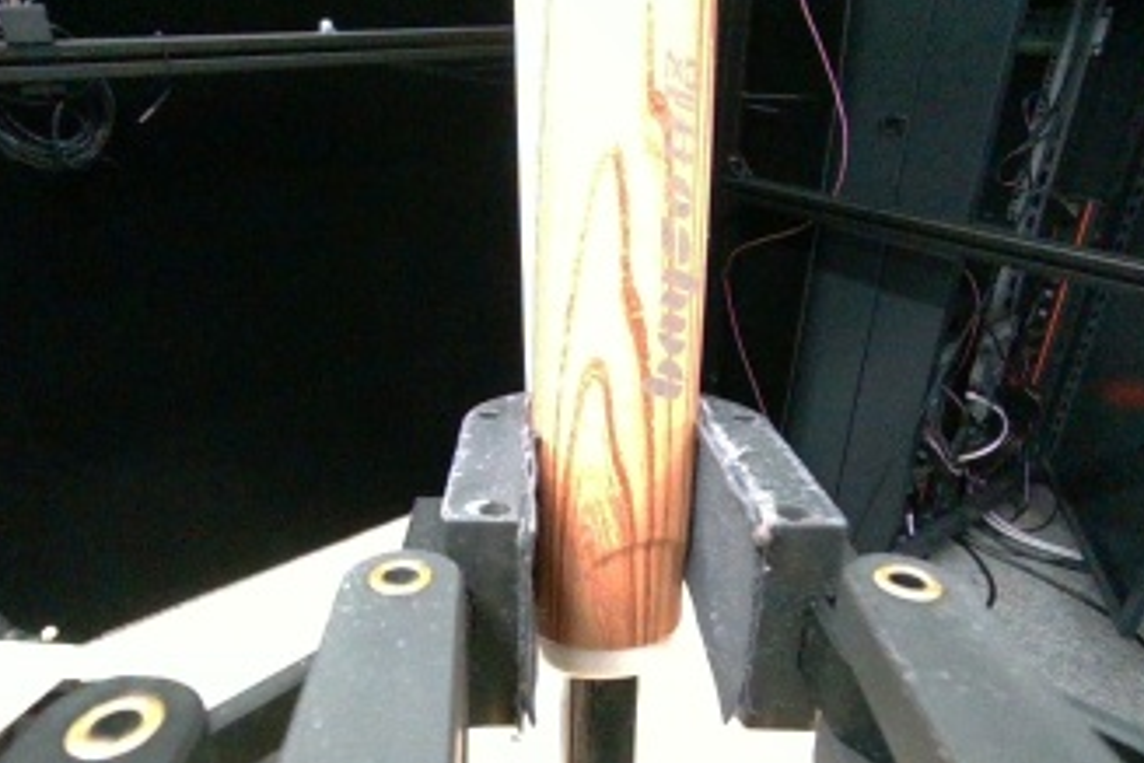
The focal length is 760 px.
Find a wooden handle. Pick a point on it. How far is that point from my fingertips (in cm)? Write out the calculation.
Where the fingertips would meet: at (593, 457), depth ≈ 11.2 cm
Wooden handle: at (613, 36), depth ≈ 8.3 cm
Forward = object depth − fingertip depth = 8.3 − 11.2 = -2.9 cm
Right of the fingertips ≈ 0.0 cm
Down from the fingertips ≈ -4.8 cm
Straight-line distance = √(forward² + right² + down²) = √((-2.9)² + 0.0² + (-4.8)²) = 5.6 cm
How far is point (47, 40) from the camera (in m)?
0.80
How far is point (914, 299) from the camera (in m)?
1.29
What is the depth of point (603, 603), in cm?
9.6
